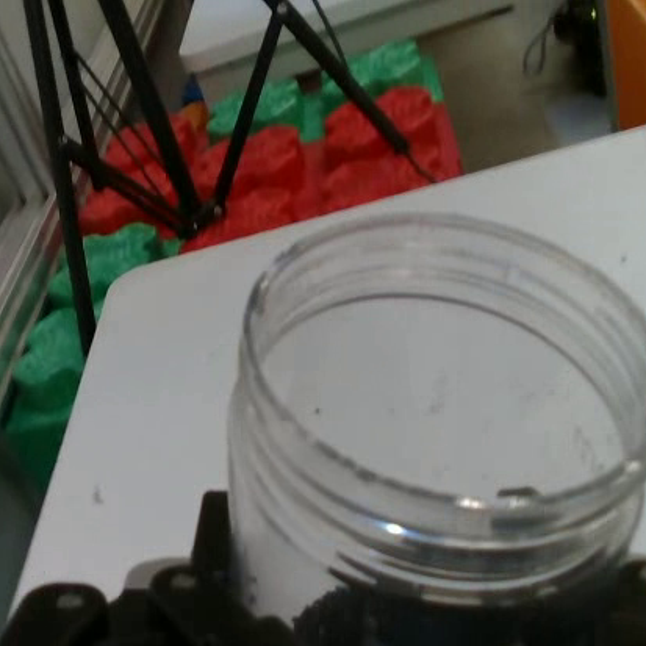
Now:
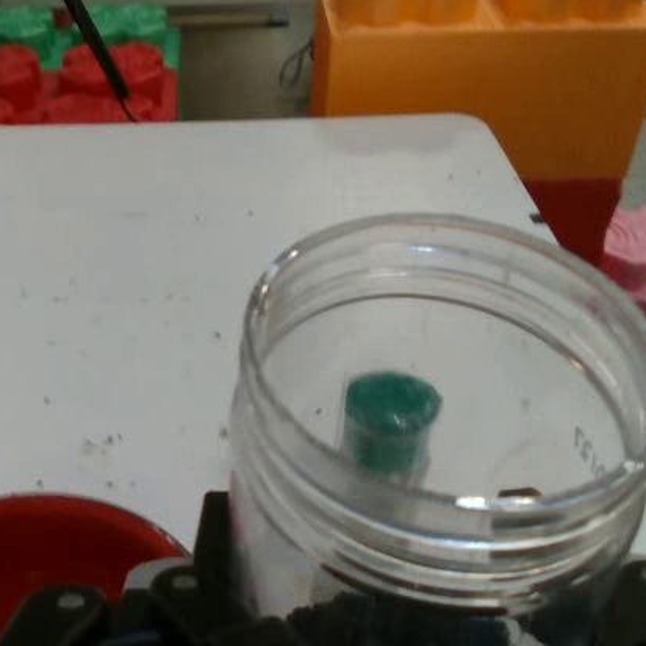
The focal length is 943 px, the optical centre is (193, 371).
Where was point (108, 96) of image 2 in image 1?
[386, 154]
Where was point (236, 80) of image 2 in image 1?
[475, 83]
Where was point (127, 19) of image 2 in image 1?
[377, 65]
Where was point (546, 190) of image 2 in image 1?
out of view
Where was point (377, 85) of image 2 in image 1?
out of view
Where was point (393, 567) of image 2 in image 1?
moved
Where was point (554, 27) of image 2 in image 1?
out of view
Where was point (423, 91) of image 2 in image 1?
out of view
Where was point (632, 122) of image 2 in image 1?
out of view
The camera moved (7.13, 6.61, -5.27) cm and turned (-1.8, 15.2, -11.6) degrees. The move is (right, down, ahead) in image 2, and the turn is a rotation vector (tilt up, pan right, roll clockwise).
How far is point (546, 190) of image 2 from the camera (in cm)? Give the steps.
In image 1: out of view, so can't triangulate
Estimated depth ≈ 93.5 cm
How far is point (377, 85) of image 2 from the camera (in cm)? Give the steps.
In image 1: out of view, so can't triangulate
Estimated depth ≈ 86.6 cm
